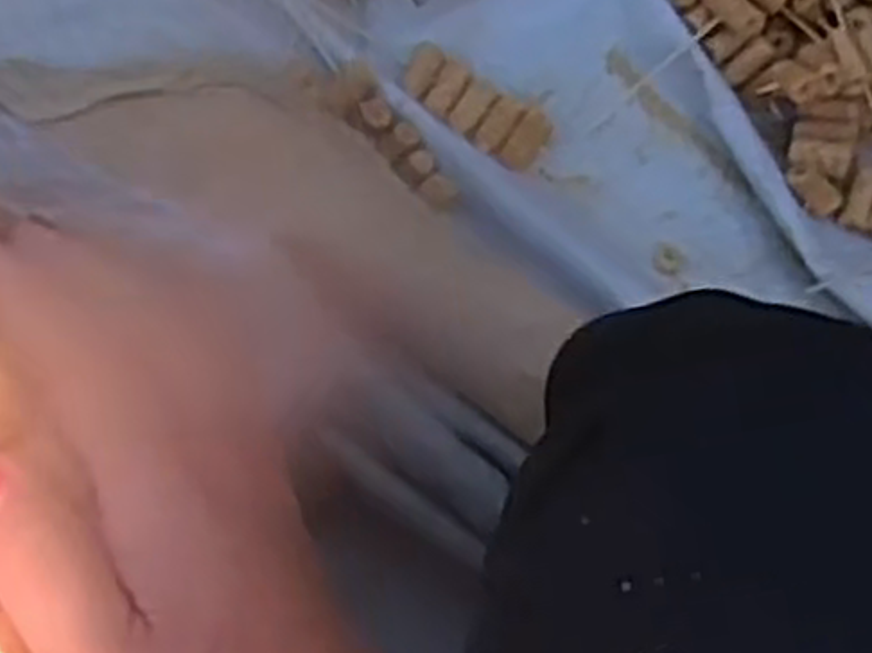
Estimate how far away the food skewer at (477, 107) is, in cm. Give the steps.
Edge pixels: (405, 65), (548, 148)
Real span ≈ 10.4 cm
Span in the image = sqrt((548 - 405)^2 + (148 - 65)^2) = 165 px
Focal length ≈ 1400 px
Distance from the camera = focal length * real span / span in the image = 1400 * 10.4 / 165 = 88.2 cm
